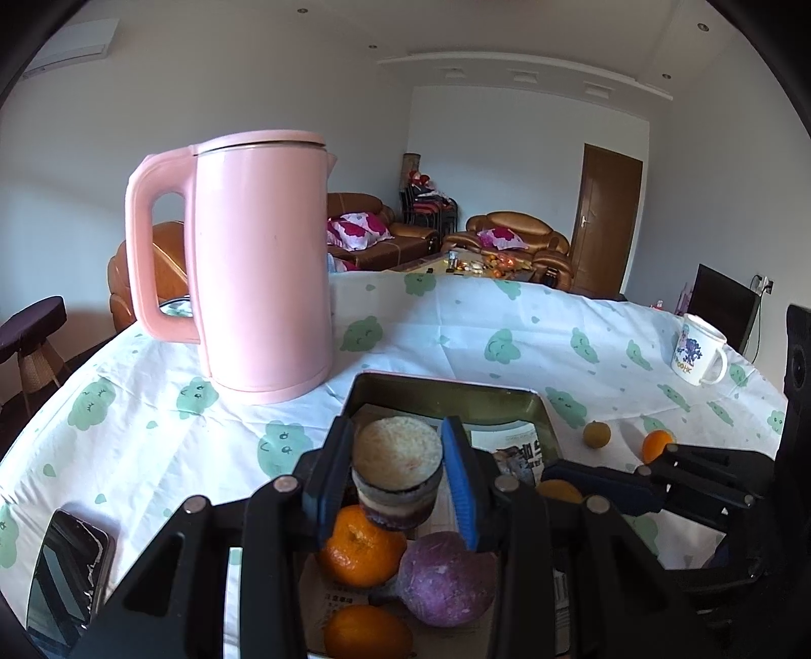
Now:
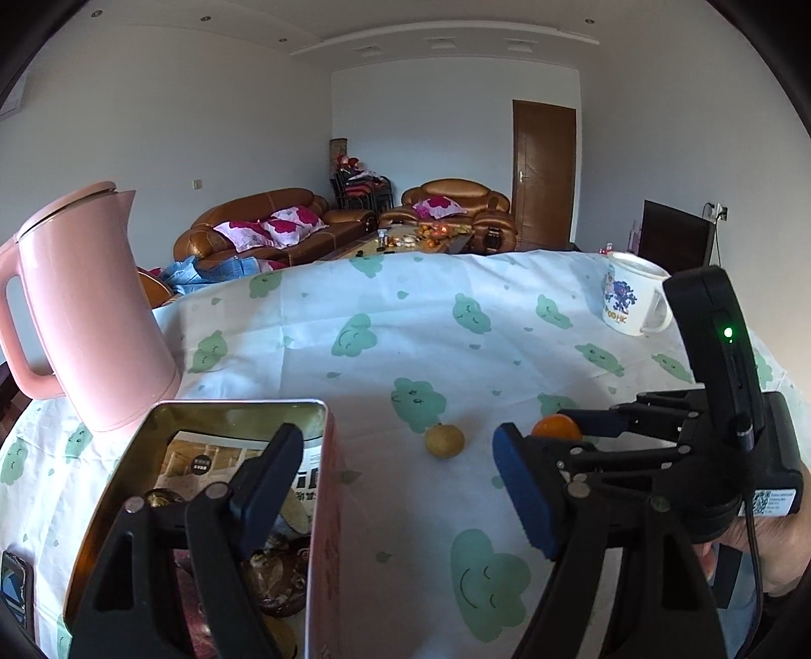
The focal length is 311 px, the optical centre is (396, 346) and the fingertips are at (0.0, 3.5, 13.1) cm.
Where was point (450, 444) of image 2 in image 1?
[604, 436]
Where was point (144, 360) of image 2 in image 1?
[320, 326]
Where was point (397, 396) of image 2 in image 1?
[552, 400]
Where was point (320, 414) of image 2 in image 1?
[532, 402]
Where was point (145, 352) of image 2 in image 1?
[323, 319]
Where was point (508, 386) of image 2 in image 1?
[621, 405]
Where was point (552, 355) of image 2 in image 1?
[643, 388]
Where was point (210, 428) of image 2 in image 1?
[407, 404]
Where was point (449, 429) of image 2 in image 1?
[604, 426]
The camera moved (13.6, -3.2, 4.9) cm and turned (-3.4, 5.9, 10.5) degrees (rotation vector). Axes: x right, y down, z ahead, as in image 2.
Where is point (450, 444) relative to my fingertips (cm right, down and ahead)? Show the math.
Match in image 1: (604, 436)
Lens distortion: too large to triangulate
Depth by eye ~ 19.6 cm
Right of the camera ~ 3.5 cm
Down from the camera ~ 6.4 cm
Offset = (right, down, depth) - fingertips = (3.5, 6.4, 19.6) - (0.0, 3.5, 13.1) = (3.5, 2.9, 6.5) cm
Between the fingers? no
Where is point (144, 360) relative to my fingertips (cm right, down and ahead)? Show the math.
Match in image 1: (320, 326)
Lens distortion: too large to triangulate
Depth by eye ~ 22.2 cm
Right of the camera ~ -23.9 cm
Down from the camera ~ 1.3 cm
Offset = (right, down, depth) - fingertips = (-23.9, 1.3, 22.2) - (0.0, 3.5, 13.1) = (-23.9, -2.2, 9.1) cm
Between the fingers? no
